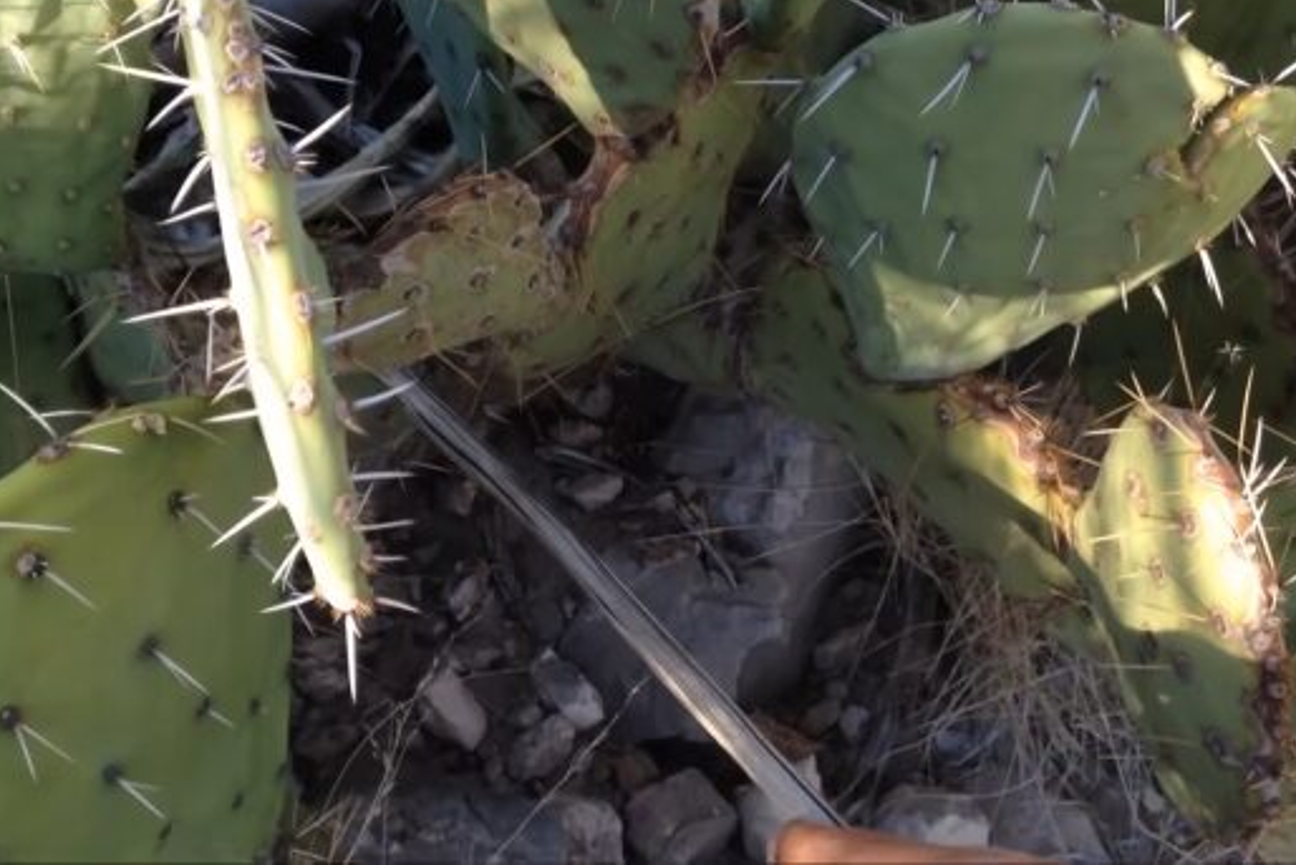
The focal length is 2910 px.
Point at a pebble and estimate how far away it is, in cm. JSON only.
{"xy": [934, 818], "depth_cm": 102.9}
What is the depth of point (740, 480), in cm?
110.0
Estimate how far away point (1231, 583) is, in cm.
84.1
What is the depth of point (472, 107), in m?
0.982
